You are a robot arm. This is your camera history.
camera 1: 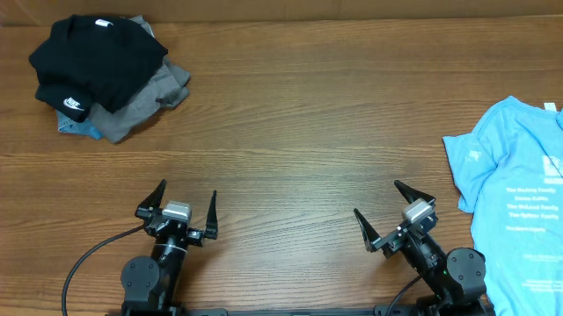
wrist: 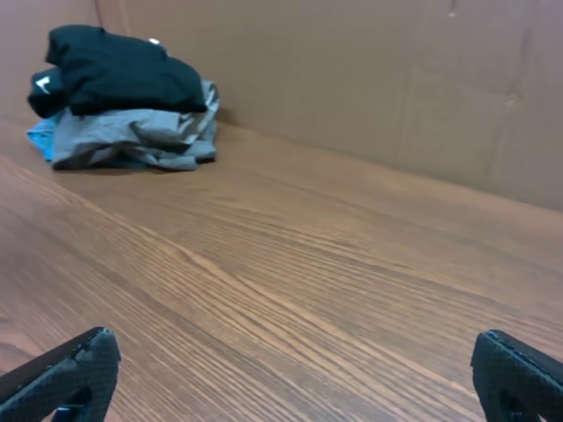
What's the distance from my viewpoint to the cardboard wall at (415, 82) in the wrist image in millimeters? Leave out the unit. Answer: 578
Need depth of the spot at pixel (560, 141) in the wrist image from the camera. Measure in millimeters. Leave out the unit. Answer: 502
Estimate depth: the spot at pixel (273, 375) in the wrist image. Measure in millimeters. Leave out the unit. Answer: 292
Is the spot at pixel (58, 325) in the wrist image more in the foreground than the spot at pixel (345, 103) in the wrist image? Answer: yes
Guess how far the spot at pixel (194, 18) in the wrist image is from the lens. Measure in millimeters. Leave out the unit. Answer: 771
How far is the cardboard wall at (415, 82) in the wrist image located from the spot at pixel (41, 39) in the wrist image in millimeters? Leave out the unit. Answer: 829
